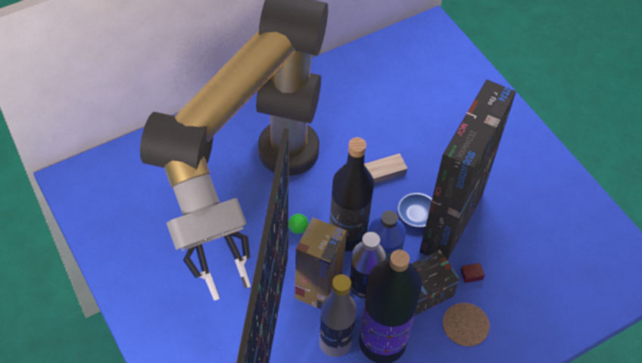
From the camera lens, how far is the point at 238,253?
65.05 inches

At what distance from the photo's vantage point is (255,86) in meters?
1.641

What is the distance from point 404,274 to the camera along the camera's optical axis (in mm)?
1456

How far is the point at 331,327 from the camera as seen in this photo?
5.189ft

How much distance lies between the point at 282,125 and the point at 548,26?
5.252 feet

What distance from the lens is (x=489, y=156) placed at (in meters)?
1.677

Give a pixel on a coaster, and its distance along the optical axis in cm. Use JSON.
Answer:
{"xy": [465, 324], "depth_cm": 171.8}

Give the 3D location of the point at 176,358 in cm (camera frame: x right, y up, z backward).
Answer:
(-26.2, -32.1, -166.5)

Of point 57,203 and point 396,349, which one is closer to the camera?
point 396,349

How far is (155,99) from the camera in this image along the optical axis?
1.921m

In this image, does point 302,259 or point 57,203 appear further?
point 57,203

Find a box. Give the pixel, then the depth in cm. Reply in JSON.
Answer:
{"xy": [318, 262], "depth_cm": 158.9}

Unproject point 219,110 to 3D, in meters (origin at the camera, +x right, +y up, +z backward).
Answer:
(-0.179, 0.125, -1.627)

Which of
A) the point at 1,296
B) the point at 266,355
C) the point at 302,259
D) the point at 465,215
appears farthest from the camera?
the point at 1,296

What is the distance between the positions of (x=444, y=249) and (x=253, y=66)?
0.502 m

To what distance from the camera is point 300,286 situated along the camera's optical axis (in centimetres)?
169.4

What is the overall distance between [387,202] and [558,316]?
0.401 metres

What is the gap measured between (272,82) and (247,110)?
0.888 feet

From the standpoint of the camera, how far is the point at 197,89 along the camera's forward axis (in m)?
1.970
